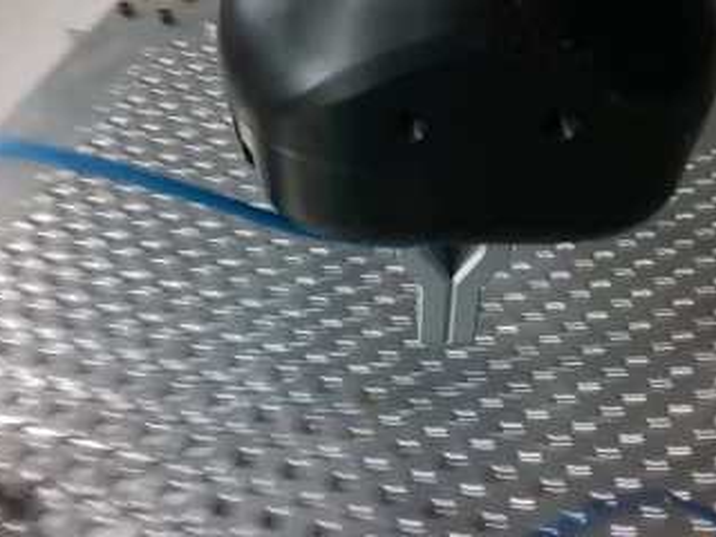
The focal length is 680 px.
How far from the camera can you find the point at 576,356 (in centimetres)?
30.3

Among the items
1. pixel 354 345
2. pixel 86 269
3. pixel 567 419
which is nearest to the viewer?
pixel 567 419

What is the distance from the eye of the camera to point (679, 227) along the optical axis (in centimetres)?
35.6

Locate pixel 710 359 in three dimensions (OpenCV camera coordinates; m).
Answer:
(0.161, 0.041, 0.302)

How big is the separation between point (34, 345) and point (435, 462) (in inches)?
7.12

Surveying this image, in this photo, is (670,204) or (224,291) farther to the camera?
(670,204)

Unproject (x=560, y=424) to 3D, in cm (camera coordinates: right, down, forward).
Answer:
(8.6, 6.6, 28.2)

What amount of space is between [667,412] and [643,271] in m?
0.079

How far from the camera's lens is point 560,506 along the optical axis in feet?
0.854

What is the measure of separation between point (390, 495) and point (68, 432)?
0.435 feet

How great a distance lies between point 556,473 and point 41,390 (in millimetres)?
216

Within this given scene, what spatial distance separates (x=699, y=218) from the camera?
361 millimetres

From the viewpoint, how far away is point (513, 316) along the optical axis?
0.318 metres

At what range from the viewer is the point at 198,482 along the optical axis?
0.880 ft

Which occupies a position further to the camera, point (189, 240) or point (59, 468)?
point (189, 240)

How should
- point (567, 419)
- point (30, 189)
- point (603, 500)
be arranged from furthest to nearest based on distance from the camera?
point (30, 189)
point (567, 419)
point (603, 500)

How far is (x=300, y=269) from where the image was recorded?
334 millimetres

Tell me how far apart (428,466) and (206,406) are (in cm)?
9.6

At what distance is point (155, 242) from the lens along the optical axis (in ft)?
1.125

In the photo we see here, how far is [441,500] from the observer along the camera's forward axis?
26.2cm

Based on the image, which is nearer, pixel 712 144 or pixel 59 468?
pixel 59 468

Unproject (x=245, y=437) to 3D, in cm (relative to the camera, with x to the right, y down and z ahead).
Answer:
(-4.6, 6.9, 28.0)

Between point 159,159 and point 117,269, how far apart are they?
8.0cm
